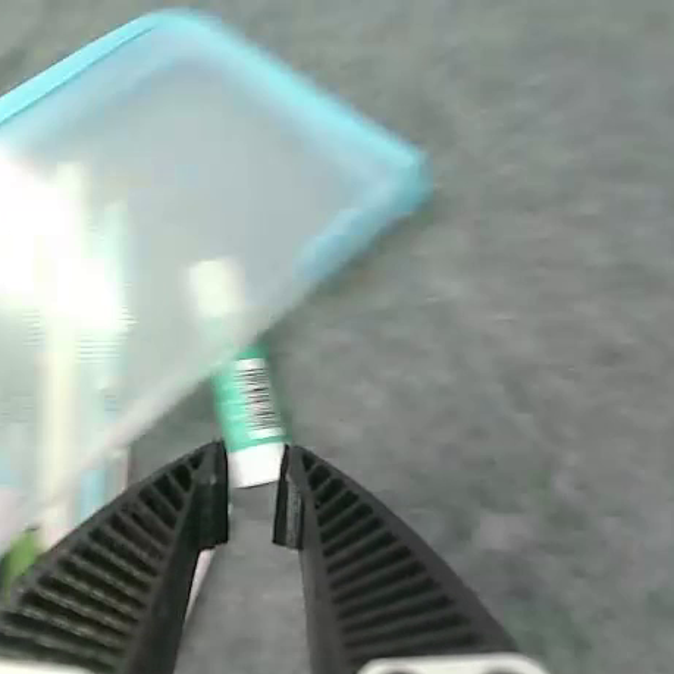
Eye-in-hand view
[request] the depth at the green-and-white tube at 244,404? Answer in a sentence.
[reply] Relative to the camera, the green-and-white tube at 244,404 sits at a depth of 9.6 inches.
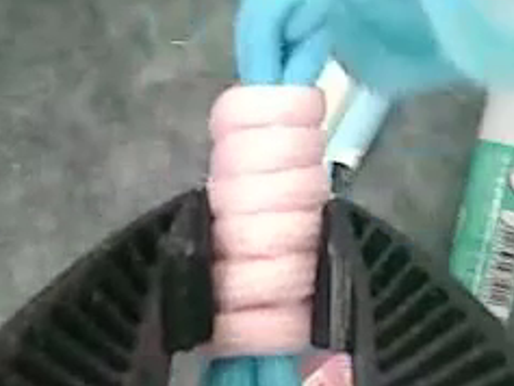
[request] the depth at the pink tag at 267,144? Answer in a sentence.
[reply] Relative to the camera, the pink tag at 267,144 sits at a depth of 5.3 inches.
